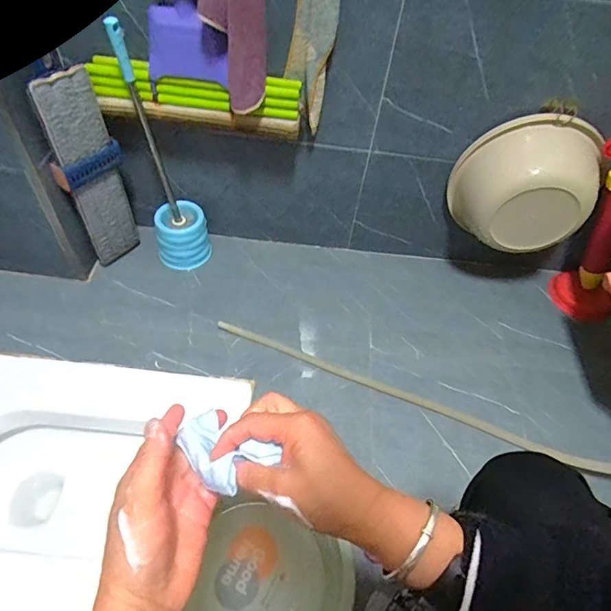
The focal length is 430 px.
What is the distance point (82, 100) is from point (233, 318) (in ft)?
1.593

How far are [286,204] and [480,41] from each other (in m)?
0.482

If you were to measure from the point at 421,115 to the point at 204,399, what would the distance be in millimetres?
687

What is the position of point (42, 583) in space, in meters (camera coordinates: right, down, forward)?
(-0.402, 0.424, 0.662)

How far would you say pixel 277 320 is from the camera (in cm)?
94.9

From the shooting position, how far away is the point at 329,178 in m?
0.945

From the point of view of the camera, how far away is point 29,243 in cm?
91.0

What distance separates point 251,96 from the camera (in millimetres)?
725

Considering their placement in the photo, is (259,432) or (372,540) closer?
(372,540)

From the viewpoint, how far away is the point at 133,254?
3.463 feet

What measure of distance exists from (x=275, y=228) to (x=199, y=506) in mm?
808

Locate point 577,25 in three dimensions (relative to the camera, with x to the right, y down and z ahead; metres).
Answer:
(0.429, -0.442, 0.684)

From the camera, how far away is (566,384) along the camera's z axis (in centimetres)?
91.3

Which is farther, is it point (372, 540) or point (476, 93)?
point (476, 93)

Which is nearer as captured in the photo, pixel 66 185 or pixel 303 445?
pixel 303 445

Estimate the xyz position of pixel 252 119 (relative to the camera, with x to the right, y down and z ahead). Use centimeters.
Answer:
(-9.5, -33.6, 78.3)

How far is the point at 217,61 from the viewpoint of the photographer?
716 millimetres

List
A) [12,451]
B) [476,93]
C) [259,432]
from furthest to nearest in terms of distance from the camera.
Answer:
[12,451]
[476,93]
[259,432]

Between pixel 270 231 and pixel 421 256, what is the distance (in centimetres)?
38.2

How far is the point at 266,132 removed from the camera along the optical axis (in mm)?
799

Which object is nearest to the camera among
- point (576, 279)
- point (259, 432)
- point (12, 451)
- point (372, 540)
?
point (372, 540)

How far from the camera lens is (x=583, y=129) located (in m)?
0.780

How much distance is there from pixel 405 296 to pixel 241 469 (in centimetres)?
76.6
